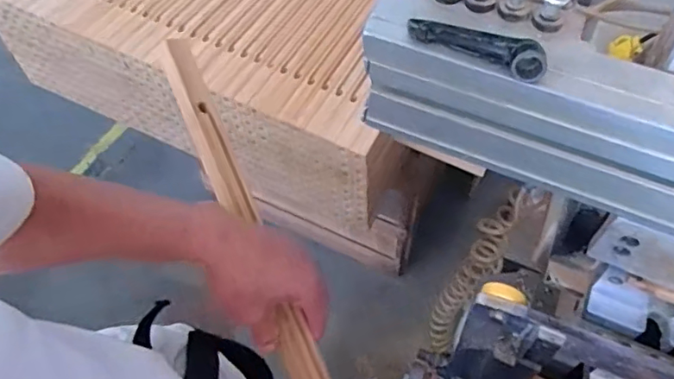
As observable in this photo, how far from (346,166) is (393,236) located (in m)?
0.671

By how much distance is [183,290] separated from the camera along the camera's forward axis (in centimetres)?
98.1

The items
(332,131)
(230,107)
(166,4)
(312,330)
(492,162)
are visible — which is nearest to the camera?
(492,162)

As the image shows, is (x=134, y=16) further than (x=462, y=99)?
Yes

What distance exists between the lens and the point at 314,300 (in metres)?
0.471

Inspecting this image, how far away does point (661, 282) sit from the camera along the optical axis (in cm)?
41.7

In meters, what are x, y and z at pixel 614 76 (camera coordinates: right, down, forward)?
(0.178, -0.072, 0.317)

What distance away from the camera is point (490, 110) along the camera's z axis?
0.354 m

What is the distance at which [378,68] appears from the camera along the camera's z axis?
0.370 meters

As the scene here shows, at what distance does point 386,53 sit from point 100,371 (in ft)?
0.839

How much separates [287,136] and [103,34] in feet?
1.185

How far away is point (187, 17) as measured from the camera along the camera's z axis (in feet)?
2.983

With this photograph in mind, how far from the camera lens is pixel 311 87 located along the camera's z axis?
0.802 metres

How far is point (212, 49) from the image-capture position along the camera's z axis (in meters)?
0.868

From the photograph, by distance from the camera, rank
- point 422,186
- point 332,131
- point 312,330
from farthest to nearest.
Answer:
1. point 422,186
2. point 332,131
3. point 312,330

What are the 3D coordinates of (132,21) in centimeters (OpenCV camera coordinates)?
(-34.4, -28.8, 91.6)

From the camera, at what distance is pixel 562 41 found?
33.6 centimetres

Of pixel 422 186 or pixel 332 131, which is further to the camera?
pixel 422 186

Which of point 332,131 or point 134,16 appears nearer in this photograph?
point 332,131

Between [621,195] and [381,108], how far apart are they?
189 mm

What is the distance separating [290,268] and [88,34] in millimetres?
669

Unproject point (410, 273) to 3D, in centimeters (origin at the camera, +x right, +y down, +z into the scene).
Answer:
(22.7, 25.1, 162.1)

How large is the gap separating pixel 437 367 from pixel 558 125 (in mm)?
678
